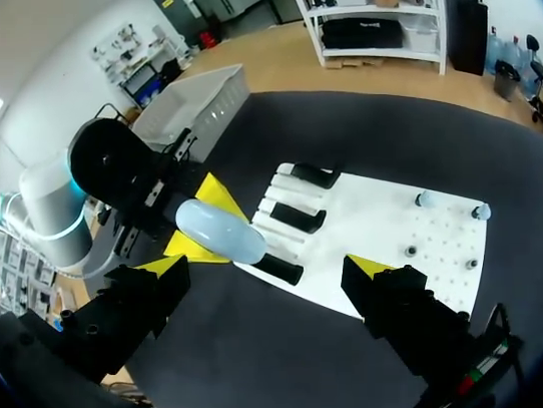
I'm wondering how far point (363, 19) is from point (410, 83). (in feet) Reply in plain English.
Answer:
Straight-line distance, point (410, 83) to point (363, 19): 2.5 ft.
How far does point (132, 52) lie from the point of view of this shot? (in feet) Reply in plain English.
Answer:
From the viewpoint of this photo, point (132, 52) is 8.5 ft away.
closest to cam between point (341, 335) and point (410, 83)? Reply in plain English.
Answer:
Of point (341, 335) and point (410, 83), the camera is closer to point (341, 335).
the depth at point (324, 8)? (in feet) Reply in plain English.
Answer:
In this image, the depth of point (324, 8) is roughly 3.6 ft.
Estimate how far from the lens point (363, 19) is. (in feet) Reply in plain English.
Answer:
The camera is separated from point (363, 19) by 3.9 ft.
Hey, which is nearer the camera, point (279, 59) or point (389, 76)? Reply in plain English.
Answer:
Of point (279, 59) and point (389, 76), the one in front from the camera's view is point (389, 76).
